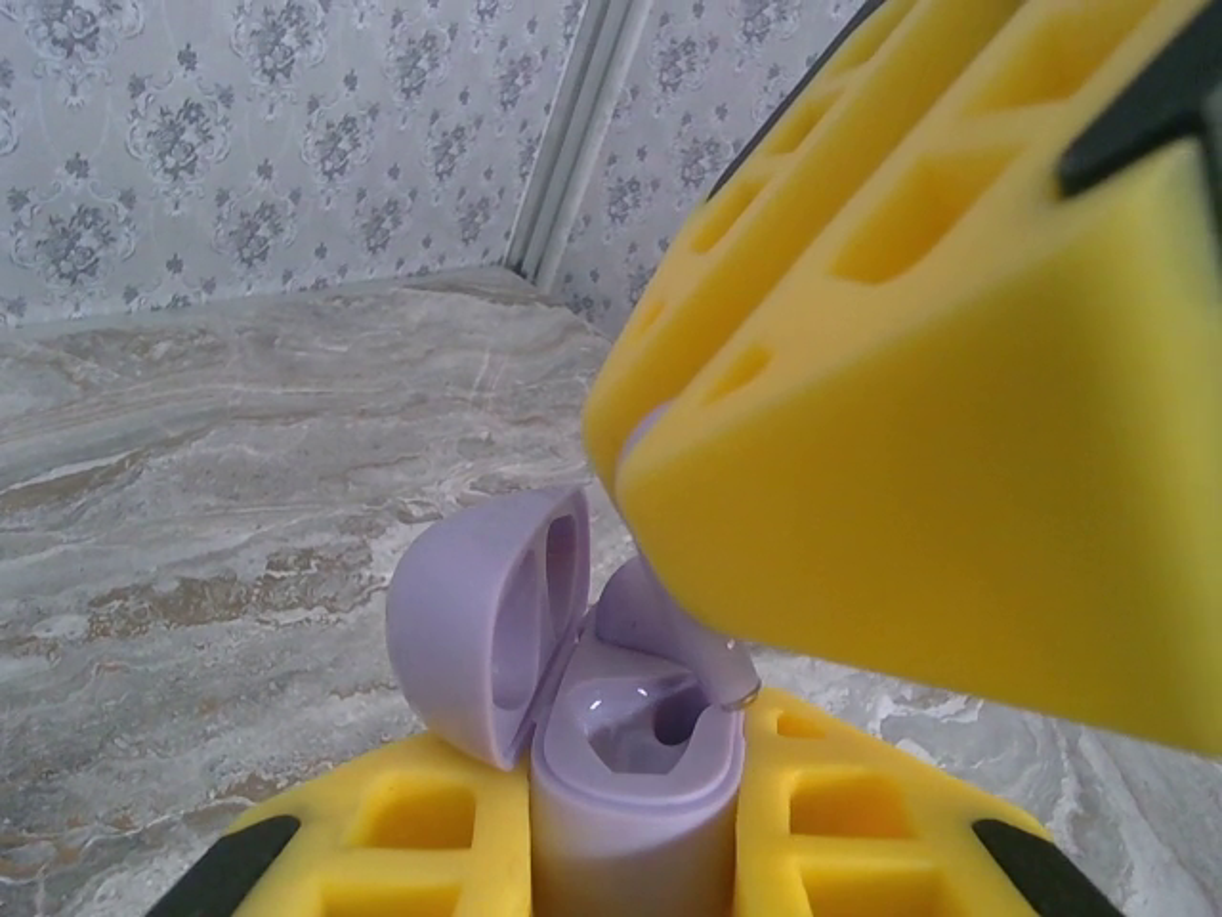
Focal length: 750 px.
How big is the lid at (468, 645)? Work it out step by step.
Physical span ≈ 2.7 cm
Opposite edges: (433, 730), (532, 492)
Apparent span = sqrt((532 - 433)^2 + (730 - 492)^2) = 258 px
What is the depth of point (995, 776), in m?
0.423
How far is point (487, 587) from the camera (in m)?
0.068
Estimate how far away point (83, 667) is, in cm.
28.1
